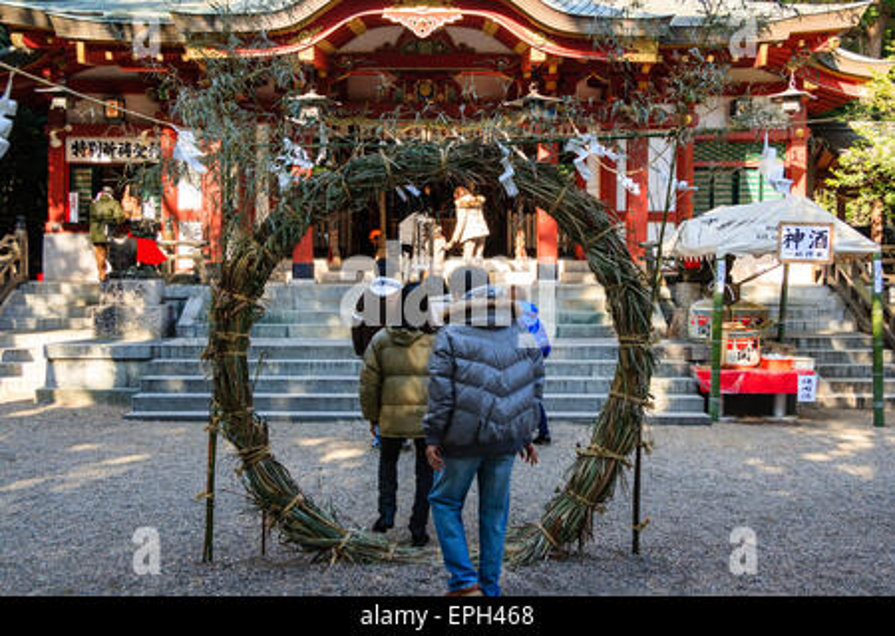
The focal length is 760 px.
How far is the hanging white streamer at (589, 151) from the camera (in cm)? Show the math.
Edges: (582, 178), (623, 154)
Actual span ≈ 26.8 cm
Span in the image = √((623 - 582)² + (178 - 154)²) = 48 px
Distance from the camera = focal length × actual span / span in the image = 760 × 26.8 / 48 = 424.3 cm
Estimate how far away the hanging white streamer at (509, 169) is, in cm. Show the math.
Edges: (500, 142), (510, 197)
Actual span ≈ 30.7 cm
Span in the image = √((510 - 500)² + (197 - 142)²) = 56 px
Distance from the camera = focal length × actual span / span in the image = 760 × 30.7 / 56 = 416.6 cm
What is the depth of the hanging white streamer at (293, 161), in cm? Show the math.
Edges: (283, 137), (306, 177)
Actual span ≈ 26.4 cm
Span in the image = √((306 - 283)² + (177 - 137)²) = 46 px
Distance from the camera = focal length × actual span / span in the image = 760 × 26.4 / 46 = 436.2 cm
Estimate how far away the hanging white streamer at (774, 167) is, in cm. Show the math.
Edges: (763, 141), (790, 192)
Actual span ≈ 36.5 cm
Span in the image = √((790 - 763)² + (192 - 141)²) = 58 px
Distance from the camera = focal length × actual span / span in the image = 760 × 36.5 / 58 = 478.3 cm
